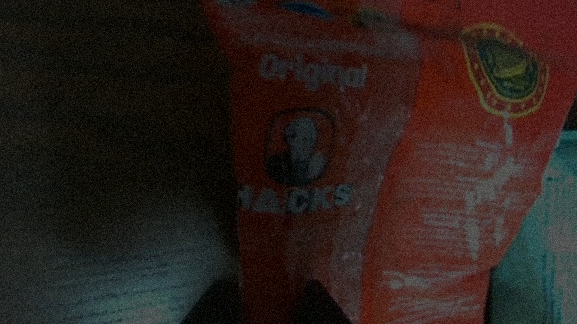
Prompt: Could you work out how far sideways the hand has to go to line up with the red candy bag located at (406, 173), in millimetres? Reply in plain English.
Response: The off-center distance of the red candy bag located at (406, 173) from the gripper centerline is 41 mm to the right.

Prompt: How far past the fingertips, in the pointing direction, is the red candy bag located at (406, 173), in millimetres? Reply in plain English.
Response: Only counting the approach direction, the red candy bag located at (406, 173) is forward of the fingertip plane by 28 mm.

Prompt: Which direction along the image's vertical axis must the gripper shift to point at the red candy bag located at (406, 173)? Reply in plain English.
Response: Going by the hand-eye camera, the hand must shift toward the red candy bag located at (406, 173) up.

